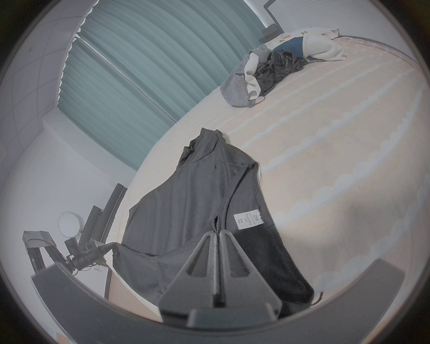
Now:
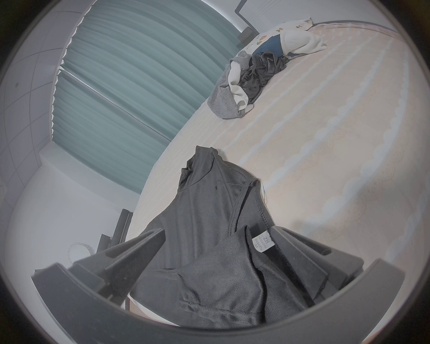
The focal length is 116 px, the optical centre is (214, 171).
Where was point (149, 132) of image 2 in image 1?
[156, 110]
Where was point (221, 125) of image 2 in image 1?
[230, 111]
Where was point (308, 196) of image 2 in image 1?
[301, 183]
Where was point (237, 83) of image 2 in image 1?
[252, 74]
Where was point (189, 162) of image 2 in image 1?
[192, 142]
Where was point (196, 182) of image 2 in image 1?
[196, 161]
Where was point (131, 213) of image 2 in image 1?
[125, 188]
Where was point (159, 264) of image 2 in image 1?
[147, 235]
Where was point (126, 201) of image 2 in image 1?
[122, 176]
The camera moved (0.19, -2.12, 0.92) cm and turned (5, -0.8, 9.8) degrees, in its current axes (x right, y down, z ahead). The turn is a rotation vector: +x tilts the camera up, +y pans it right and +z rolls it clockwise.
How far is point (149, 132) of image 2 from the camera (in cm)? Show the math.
Match in image 1: (156, 110)
Lens distortion: too large to triangulate
Depth ≈ 154.3 cm
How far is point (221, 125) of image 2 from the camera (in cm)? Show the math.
Match in image 1: (230, 111)
Lens distortion: too large to triangulate
Depth ≈ 38.2 cm
